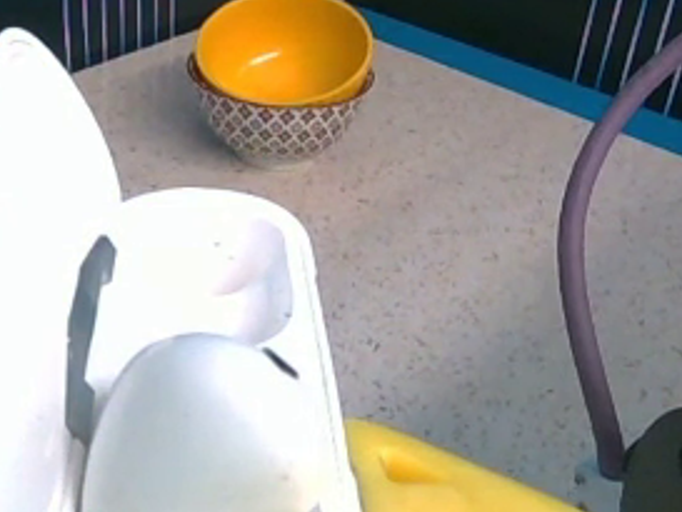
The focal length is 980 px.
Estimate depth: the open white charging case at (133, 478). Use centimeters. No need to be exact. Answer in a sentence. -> The open white charging case at (133, 478) sits about 6 cm away.
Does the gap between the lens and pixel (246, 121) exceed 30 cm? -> Yep.
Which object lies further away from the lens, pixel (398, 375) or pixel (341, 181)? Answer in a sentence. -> It's pixel (341, 181).
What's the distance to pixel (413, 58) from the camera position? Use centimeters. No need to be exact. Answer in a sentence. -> I'd say 80 cm.
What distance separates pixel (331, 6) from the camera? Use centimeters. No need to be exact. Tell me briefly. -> Roughly 63 cm from the viewpoint.
